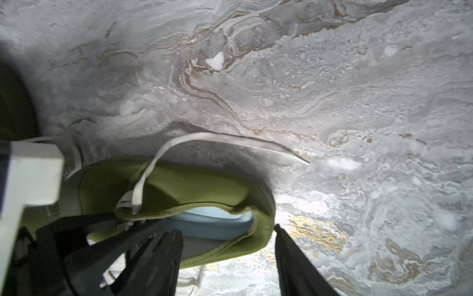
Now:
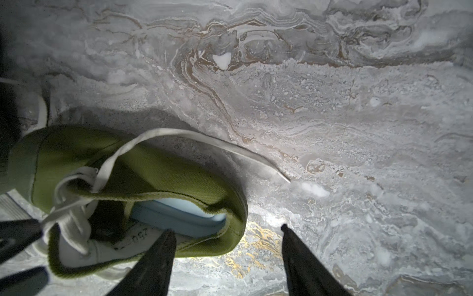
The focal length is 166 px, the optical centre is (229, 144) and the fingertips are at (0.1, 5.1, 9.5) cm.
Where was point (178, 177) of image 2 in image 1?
[198, 187]
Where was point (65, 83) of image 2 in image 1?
[88, 127]
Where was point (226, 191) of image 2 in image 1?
[246, 189]
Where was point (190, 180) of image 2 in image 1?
[209, 187]
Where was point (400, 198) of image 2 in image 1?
[450, 148]
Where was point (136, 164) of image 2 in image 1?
[159, 183]
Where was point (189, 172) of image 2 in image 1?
[207, 179]
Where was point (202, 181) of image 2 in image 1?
[221, 185]
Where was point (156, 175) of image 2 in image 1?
[178, 190]
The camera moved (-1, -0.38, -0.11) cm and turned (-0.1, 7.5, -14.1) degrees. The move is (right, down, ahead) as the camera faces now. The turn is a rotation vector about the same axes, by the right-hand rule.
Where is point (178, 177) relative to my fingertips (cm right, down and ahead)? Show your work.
Same point in image 1: (198, 187)
Lens distortion: small, but non-square pixels can throw off triangulation
Depth ≈ 16.0 cm
Right of the camera ≈ -4.9 cm
Down from the camera ≈ 2.9 cm
From the fingertips = (right, down, depth) − fingertips = (-4.9, 2.9, 16.0) − (0.1, 5.1, 9.5) = (-5.0, -2.2, 6.5) cm
Between the fingers? no
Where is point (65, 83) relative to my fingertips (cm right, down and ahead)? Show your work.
Same point in image 1: (88, 127)
Lens distortion: small
With the camera's turn undone = (88, 127) rotated by (0.1, -7.5, 14.1) degrees = (56, 83)
Parallax in x = 56 − 65 = -9 px, too small to triangulate
Depth ≈ 20.4 cm
Right of the camera ≈ -20.2 cm
Down from the camera ≈ -7.0 cm
From the fingertips = (right, down, depth) − fingertips = (-20.2, -7.0, 20.4) − (0.1, 5.1, 9.5) = (-20.3, -12.1, 10.9) cm
Between the fingers? no
